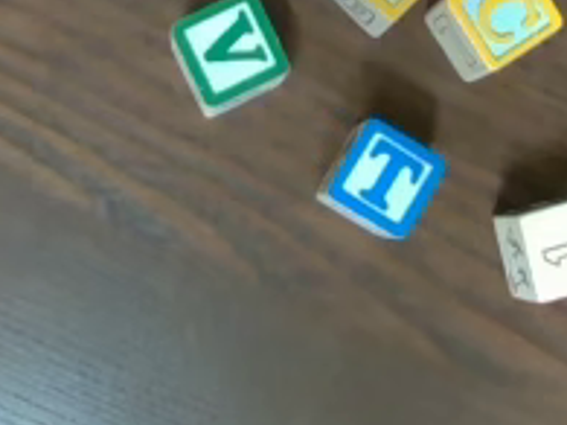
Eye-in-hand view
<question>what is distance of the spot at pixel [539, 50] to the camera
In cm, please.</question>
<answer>34.9 centimetres</answer>
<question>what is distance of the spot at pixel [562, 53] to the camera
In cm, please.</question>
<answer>35.0 centimetres</answer>
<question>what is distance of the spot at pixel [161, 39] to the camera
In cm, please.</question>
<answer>33.5 centimetres</answer>
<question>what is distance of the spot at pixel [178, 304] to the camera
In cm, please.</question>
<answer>33.5 centimetres</answer>
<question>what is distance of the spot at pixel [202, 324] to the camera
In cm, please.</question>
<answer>33.6 centimetres</answer>
